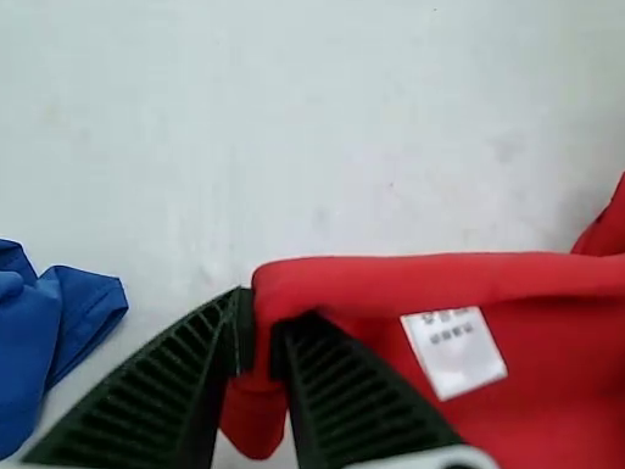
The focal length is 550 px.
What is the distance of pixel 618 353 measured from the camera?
154mm

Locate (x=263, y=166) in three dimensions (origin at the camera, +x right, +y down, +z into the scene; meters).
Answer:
(-0.022, -0.031, 0.250)

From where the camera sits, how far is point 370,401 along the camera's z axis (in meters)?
0.10

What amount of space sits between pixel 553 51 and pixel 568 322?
13.1 cm

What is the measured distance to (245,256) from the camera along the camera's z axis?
0.759 ft

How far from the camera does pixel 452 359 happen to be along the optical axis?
0.454 ft

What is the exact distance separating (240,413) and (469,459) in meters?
0.08

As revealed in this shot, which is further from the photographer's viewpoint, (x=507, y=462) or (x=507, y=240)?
(x=507, y=240)

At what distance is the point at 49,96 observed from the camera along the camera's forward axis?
32.4 centimetres

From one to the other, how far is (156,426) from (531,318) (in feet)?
0.35

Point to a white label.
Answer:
[452,351]

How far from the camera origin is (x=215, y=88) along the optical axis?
0.28 m

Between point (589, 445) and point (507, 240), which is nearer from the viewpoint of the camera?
point (589, 445)

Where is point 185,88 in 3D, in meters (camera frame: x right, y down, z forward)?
(-0.068, -0.078, 0.290)

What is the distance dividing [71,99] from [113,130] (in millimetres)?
48

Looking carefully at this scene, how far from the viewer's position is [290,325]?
12.5 cm

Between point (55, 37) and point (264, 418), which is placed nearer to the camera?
point (264, 418)

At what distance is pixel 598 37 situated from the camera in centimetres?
22.9
